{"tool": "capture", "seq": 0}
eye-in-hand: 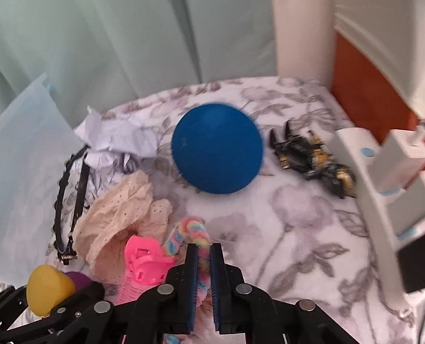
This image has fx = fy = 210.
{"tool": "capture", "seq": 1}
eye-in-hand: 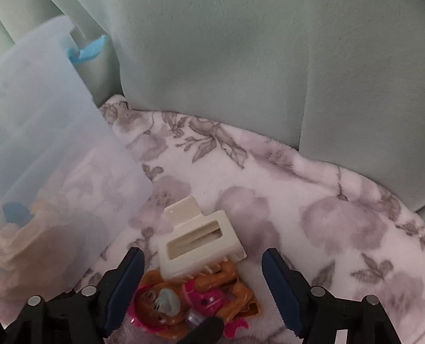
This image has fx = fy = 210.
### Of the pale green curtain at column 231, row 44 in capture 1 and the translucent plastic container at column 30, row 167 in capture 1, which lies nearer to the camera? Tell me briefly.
The closer one is the translucent plastic container.

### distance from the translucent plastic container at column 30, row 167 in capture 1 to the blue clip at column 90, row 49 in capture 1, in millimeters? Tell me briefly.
Around 104 millimetres.

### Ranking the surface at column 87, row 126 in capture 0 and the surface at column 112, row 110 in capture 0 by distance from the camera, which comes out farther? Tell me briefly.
The surface at column 112, row 110 in capture 0 is farther.

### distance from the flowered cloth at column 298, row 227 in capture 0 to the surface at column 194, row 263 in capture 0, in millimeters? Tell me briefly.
Somewhere around 109 millimetres.

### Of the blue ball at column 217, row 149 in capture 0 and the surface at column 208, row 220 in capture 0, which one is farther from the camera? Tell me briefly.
The surface at column 208, row 220 in capture 0 is further away.

